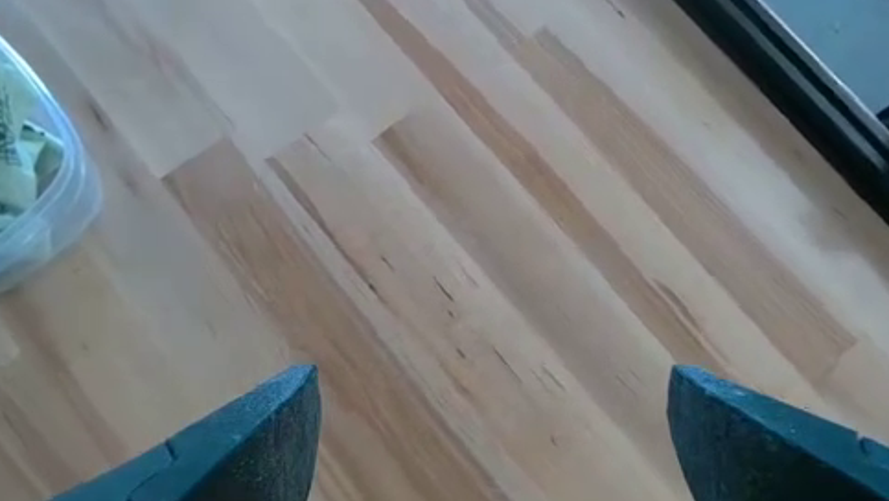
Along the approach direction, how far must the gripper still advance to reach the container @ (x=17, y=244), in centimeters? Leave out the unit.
12.0
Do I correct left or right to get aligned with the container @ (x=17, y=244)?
left
